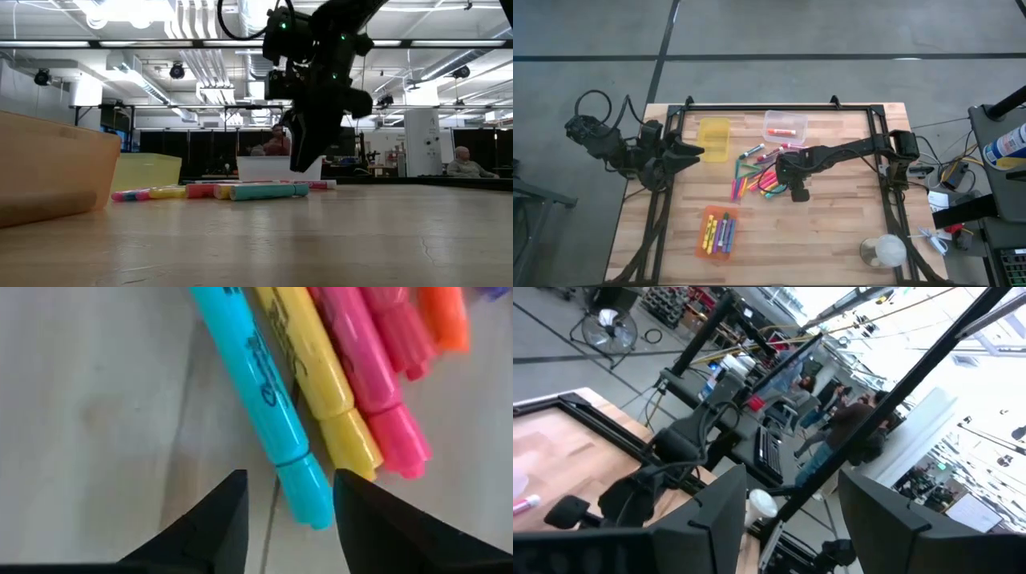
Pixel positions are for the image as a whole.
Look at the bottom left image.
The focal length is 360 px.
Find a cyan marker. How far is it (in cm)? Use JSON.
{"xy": [256, 375], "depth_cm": 12.8}
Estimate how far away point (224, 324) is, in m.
0.128
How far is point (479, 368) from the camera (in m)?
0.148
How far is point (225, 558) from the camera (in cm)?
6.6
